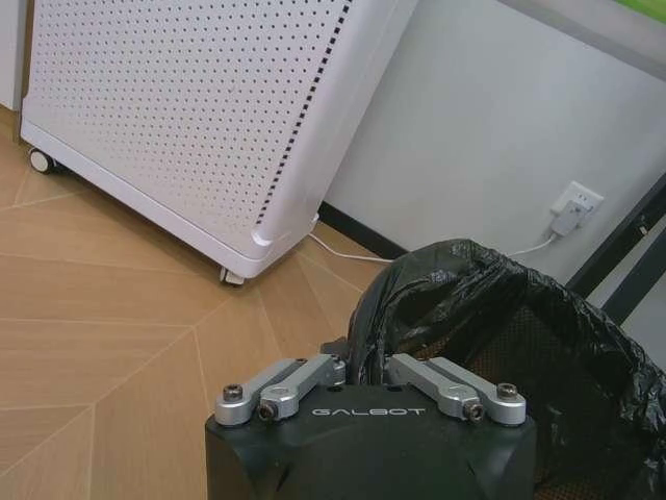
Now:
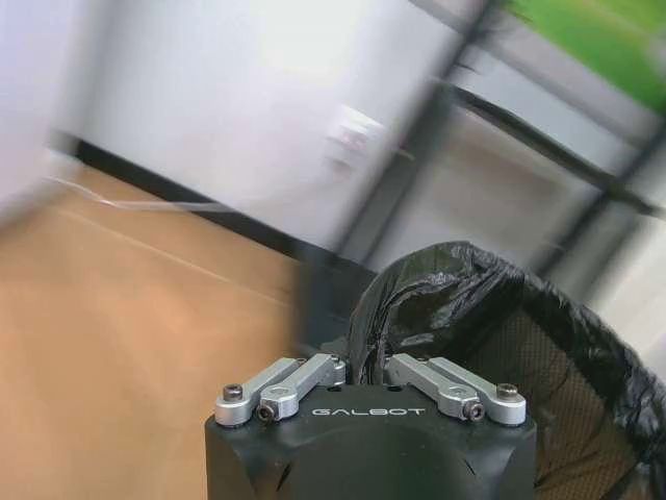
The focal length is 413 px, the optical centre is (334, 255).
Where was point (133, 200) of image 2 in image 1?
[353, 253]
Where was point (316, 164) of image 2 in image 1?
[529, 234]
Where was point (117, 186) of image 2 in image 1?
[340, 240]
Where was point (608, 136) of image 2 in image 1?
out of view
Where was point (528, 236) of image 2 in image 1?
out of view
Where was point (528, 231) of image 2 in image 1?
out of view
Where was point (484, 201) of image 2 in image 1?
out of view
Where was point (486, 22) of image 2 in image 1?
out of view
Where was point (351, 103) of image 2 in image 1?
[575, 178]
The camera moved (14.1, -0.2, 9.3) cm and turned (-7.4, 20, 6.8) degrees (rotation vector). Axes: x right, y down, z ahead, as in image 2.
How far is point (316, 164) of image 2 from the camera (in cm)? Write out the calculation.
Match in image 1: (529, 234)
Lens distortion: small
Without the rotation = (529, 234) rotated by (7.4, -20, -6.8) degrees = (368, 171)
Parallax in x = 368 - 316 = 52 px
Pixels from centre = 368 - 334 = 34 px
Depth = (focal length * move right - pixels from centre * move ahead) / parallax = (413 * 14.1 - 34 * 9.3) / 52 = (5823.3 - 316.2) / 52 = 5507.1 / 52 = 105.9 cm
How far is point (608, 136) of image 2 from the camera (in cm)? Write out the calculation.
Match in image 1: out of view, so can't triangulate
Depth by eye ≈ 103.8 cm
